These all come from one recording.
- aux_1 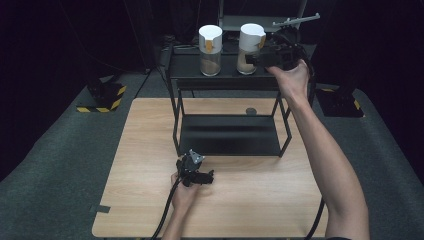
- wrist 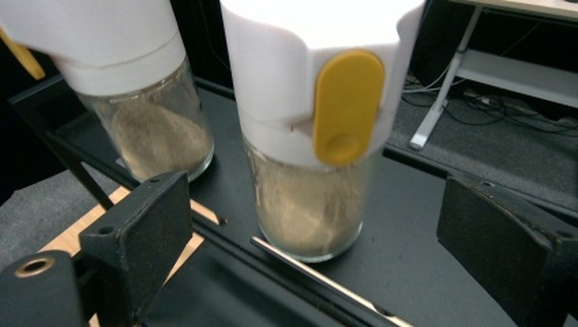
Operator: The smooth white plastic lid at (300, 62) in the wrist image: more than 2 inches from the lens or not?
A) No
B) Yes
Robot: B
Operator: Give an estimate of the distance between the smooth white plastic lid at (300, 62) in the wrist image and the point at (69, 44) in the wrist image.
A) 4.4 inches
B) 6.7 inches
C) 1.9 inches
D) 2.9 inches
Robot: A
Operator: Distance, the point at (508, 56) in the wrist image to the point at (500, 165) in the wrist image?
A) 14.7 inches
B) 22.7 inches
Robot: B
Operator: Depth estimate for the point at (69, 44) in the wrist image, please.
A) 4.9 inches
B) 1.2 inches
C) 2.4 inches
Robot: A
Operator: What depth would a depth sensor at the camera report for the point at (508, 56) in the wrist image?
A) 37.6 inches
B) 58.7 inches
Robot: B
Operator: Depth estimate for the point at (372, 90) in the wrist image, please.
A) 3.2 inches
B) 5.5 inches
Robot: A
